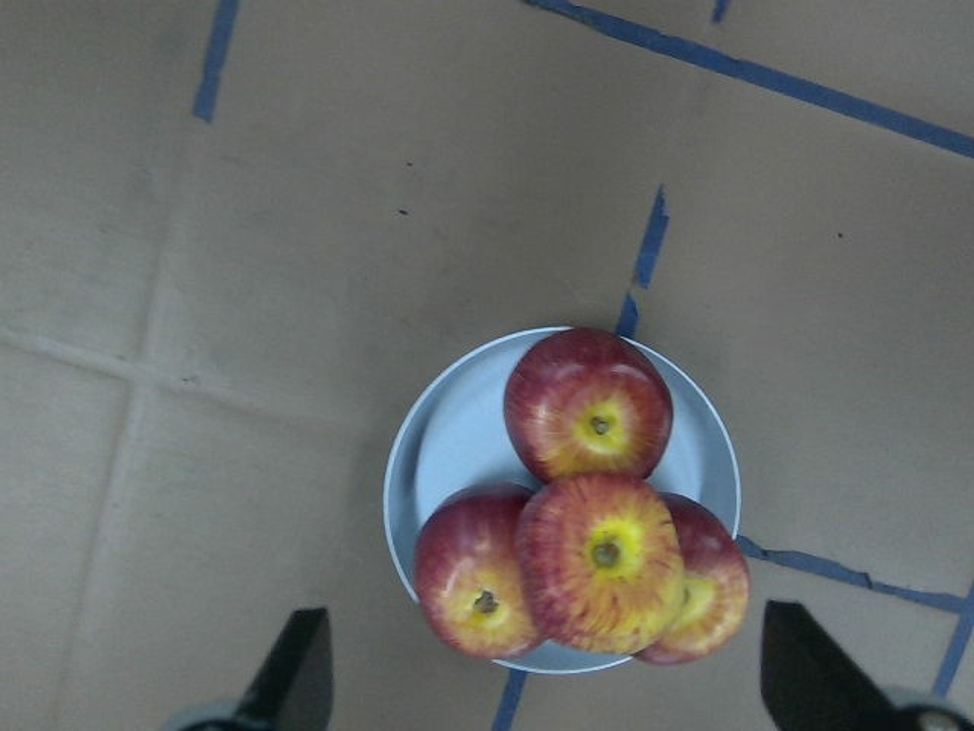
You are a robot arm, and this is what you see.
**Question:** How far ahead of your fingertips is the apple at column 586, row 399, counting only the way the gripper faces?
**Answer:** ~5.7 inches

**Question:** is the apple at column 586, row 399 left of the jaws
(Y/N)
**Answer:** N

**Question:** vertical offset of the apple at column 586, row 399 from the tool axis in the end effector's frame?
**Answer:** up by 1.2 inches

